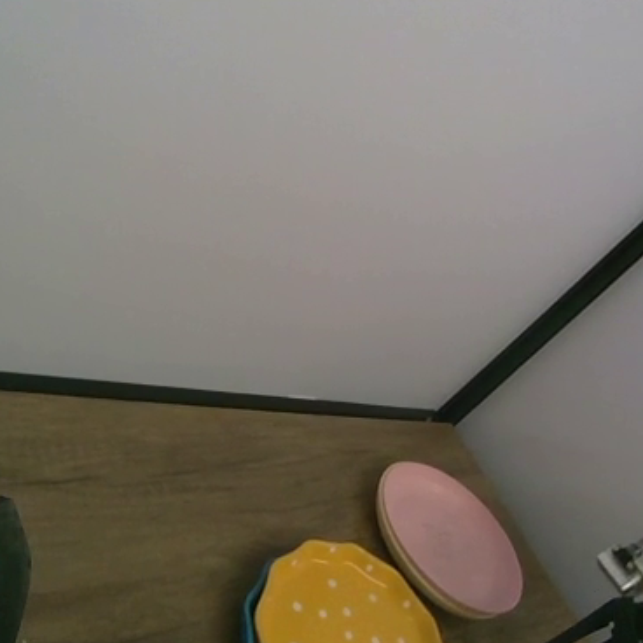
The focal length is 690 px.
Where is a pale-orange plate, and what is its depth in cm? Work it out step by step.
Position in the image: (421, 565)
Edges: (381, 477), (513, 609)
Size in pixels = sqrt((513 - 381)**2 + (609 - 477)**2) = 187 px
Real size ~ 20.2 cm
Depth = focal length * real size / size in pixels = 690 * 20.2 / 187 = 74.5 cm
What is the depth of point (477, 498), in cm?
87.5
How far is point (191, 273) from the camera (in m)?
0.636
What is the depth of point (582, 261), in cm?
98.8
